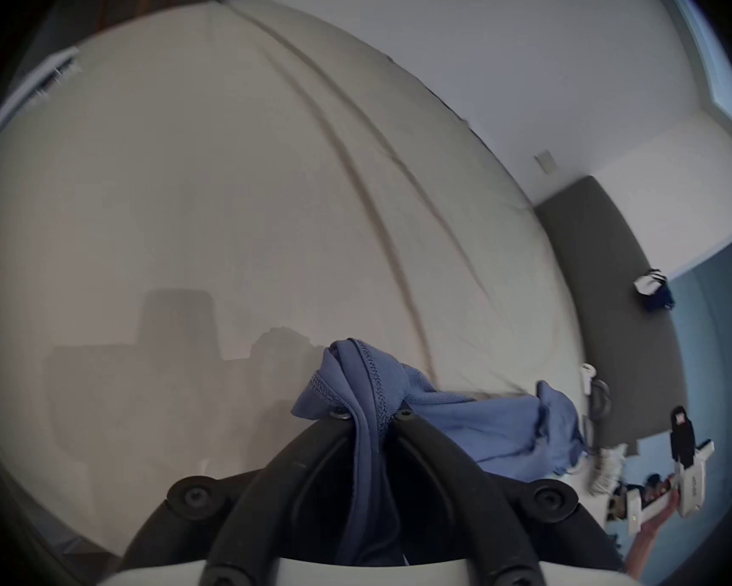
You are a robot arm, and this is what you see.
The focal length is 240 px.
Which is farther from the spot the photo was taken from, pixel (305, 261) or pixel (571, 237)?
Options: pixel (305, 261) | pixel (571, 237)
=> pixel (571, 237)
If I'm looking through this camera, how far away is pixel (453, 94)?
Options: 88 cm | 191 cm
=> 88 cm
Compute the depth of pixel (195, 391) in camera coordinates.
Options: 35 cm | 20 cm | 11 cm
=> 11 cm
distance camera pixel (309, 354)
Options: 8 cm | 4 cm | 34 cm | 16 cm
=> 16 cm
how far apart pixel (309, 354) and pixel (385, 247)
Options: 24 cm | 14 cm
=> 14 cm
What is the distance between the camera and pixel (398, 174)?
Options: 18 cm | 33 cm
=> 33 cm
